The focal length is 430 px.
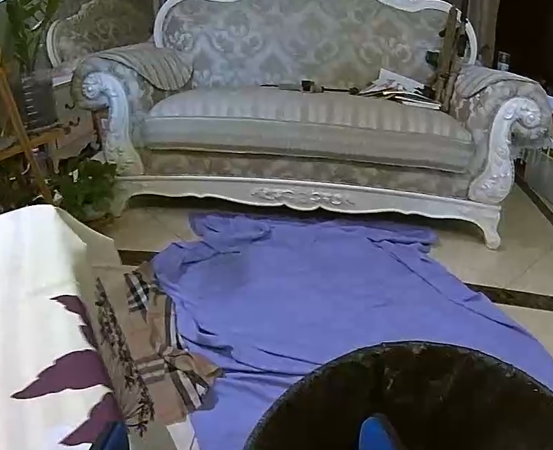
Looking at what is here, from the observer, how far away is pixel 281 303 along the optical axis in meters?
1.225

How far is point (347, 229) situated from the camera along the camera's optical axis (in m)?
1.642

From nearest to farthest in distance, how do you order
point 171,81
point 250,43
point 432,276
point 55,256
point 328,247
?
point 55,256 → point 432,276 → point 328,247 → point 171,81 → point 250,43

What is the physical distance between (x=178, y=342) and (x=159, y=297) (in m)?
0.226

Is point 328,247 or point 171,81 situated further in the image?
point 171,81

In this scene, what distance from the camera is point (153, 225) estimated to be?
168.0 centimetres

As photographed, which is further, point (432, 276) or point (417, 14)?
point (417, 14)

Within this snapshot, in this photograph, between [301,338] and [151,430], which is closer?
[151,430]

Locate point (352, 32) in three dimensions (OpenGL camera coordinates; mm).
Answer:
(382, 973, -1952)

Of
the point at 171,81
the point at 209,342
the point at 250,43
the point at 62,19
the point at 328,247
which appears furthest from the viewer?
the point at 62,19

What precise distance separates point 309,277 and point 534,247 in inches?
43.94

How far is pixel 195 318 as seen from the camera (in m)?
1.158

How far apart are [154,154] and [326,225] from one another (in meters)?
0.733

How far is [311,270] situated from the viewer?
54.33 inches

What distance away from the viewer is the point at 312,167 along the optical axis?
1.603 metres

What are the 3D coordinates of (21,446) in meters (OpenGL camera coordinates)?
(-0.110, -0.090, -0.141)

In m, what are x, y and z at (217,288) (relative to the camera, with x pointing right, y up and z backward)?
(-0.179, -0.194, -1.284)

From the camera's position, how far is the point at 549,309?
1.268m

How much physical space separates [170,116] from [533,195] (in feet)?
6.851

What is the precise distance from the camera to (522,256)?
5.185 feet

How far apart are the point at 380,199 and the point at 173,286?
83.9 centimetres

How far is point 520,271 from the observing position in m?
1.482

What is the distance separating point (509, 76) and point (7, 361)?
5.894 ft
